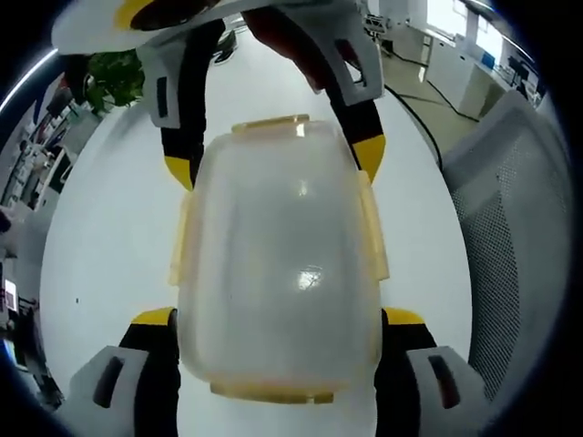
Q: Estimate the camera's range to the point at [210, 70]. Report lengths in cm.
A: 40.6 centimeters.
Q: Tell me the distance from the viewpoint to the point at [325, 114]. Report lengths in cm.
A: 23.7 centimeters.
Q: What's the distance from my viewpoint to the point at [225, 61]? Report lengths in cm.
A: 41.6 centimeters.
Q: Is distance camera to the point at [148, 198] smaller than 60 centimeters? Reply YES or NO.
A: YES.
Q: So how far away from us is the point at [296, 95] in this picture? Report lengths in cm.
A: 26.6 centimeters.
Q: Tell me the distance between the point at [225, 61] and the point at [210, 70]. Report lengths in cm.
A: 5.8 centimeters.
